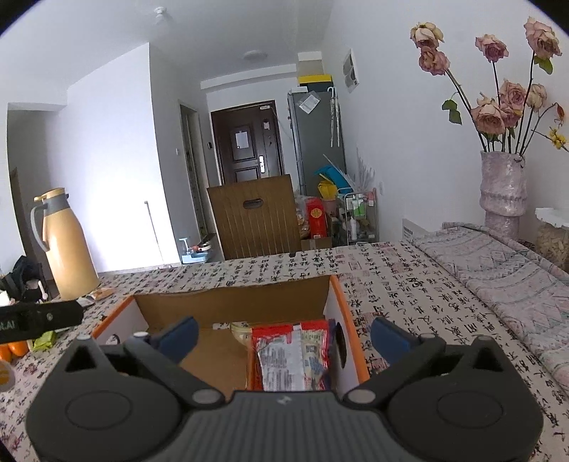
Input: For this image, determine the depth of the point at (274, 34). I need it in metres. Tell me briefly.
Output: The depth of the point at (274, 34) is 2.46 meters.
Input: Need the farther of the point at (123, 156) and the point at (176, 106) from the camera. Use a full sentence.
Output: Out of the point at (123, 156) and the point at (176, 106), the one further from the camera is the point at (176, 106).
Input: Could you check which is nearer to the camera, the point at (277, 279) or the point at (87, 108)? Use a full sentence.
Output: Measured from the camera, the closer of the point at (277, 279) and the point at (87, 108) is the point at (277, 279).
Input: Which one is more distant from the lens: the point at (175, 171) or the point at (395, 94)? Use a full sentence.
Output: Between the point at (175, 171) and the point at (395, 94), the greater distance from the camera belongs to the point at (175, 171).
